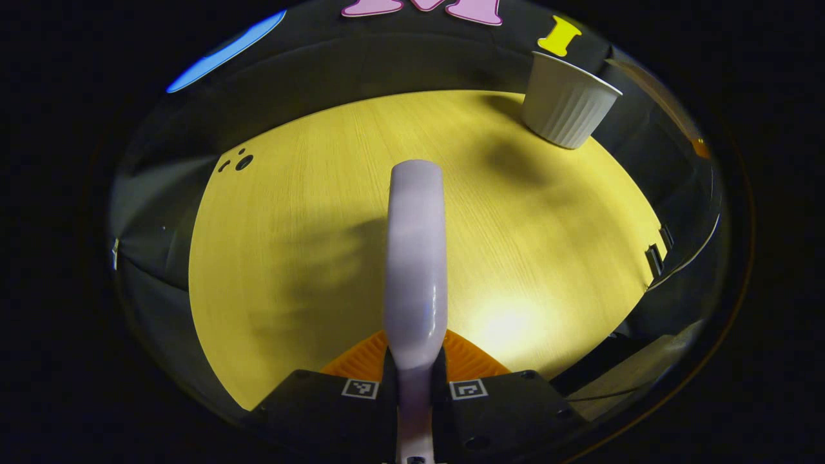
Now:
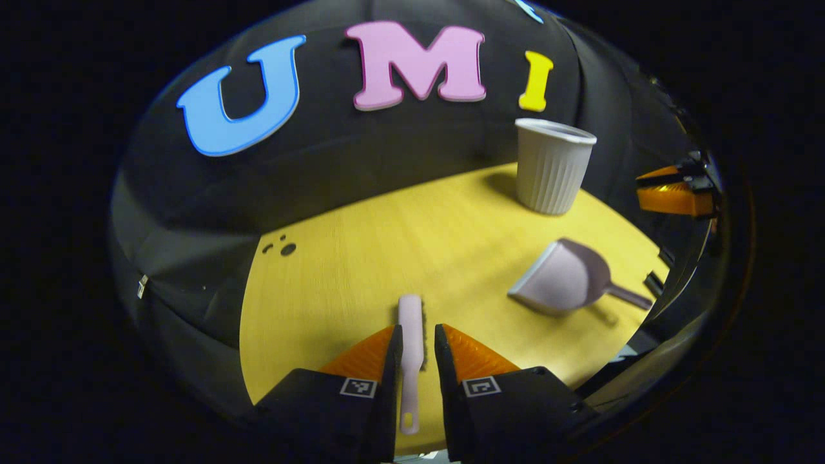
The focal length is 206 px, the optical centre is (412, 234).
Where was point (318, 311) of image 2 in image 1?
[268, 236]
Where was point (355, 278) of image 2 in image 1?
[315, 191]
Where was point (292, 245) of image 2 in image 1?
[250, 157]
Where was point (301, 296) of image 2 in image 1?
[252, 218]
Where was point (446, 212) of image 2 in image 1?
[437, 123]
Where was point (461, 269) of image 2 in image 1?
[451, 185]
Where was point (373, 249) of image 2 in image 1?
[342, 157]
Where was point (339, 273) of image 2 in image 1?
[297, 187]
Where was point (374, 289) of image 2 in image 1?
[336, 204]
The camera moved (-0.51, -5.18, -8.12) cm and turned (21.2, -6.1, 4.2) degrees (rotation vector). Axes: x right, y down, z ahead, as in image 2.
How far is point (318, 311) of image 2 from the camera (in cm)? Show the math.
Same point in image 1: (268, 236)
Lens distortion: too large to triangulate
Depth by eye ≈ 32.5 cm
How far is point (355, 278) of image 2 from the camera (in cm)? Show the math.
Same point in image 1: (315, 191)
Lens distortion: too large to triangulate
Depth by eye ≈ 37.9 cm
